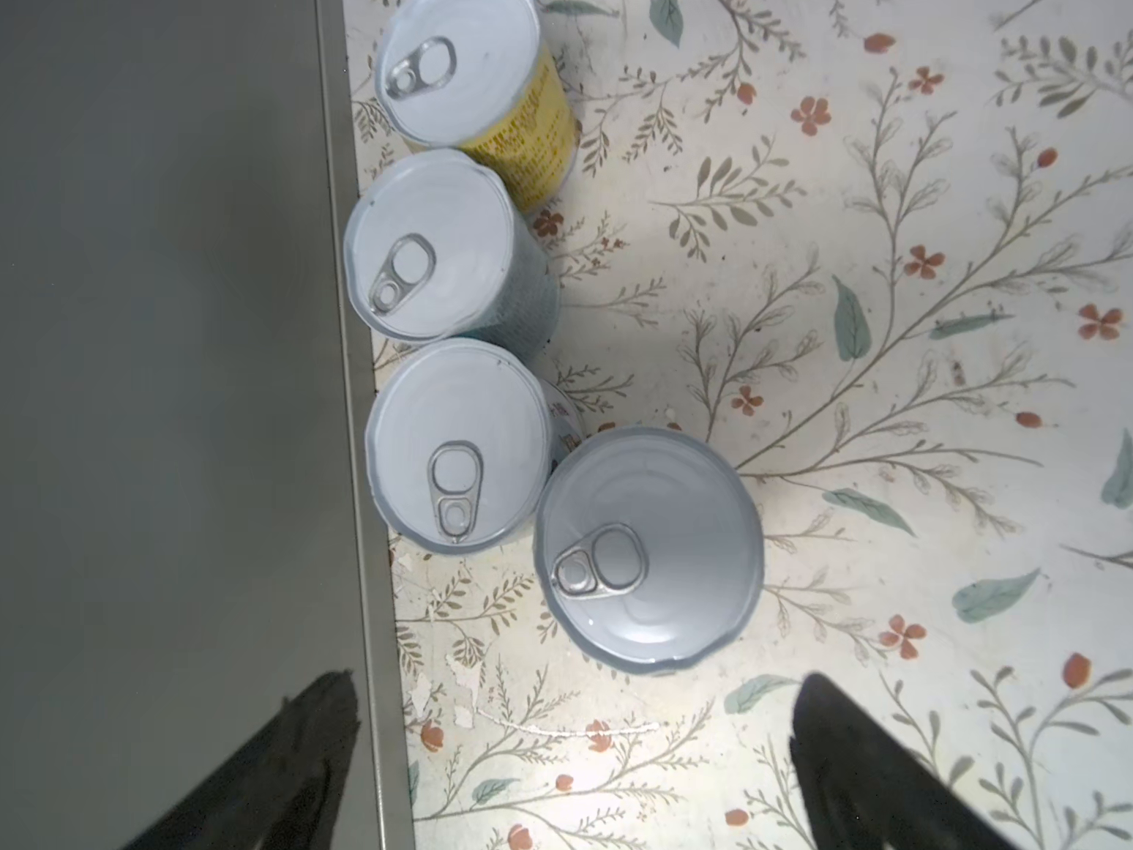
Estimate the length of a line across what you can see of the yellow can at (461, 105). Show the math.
Real size ≈ 7.0 cm
Edge pixels: (396, 128), (557, 73)
Size in pixels = sqrt((557 - 396)^2 + (128 - 73)^2) = 170 px
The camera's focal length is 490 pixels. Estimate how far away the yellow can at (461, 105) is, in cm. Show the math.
Depth = focal length * real size / size in pixels = 490 * 7.0 / 170 = 20.2 cm
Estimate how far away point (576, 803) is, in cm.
21.3
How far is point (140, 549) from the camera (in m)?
0.146
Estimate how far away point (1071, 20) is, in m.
0.199
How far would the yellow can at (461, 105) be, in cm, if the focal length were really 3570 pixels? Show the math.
Depth = focal length * real size / size in pixels = 3570 * 7.0 / 170 = 147.0 cm
